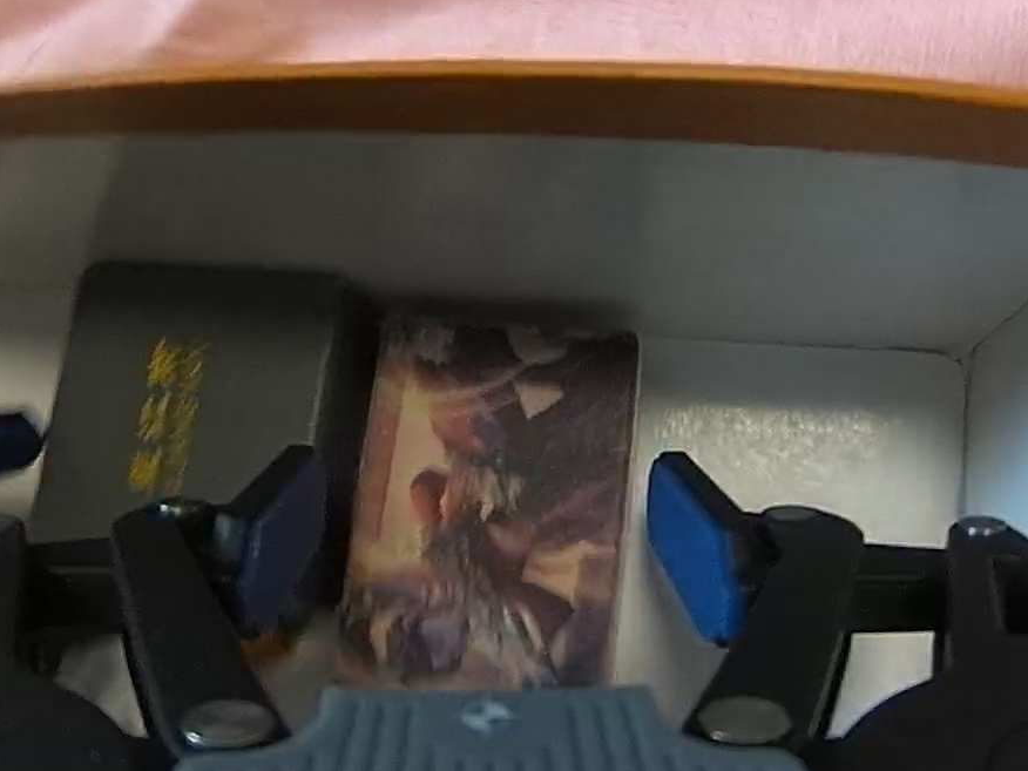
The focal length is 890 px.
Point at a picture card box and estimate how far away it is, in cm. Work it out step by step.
Pixel: (504, 491)
Edges: (357, 486), (622, 515)
Size in pixels = √((622 − 357)² + (515 − 486)²) = 267 px
True size ≈ 5.6 cm
Depth = focal length × true size / size in pixels = 890 × 5.6 / 267 = 18.7 cm
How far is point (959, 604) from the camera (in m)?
0.071
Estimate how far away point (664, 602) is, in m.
0.182
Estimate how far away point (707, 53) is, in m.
0.202
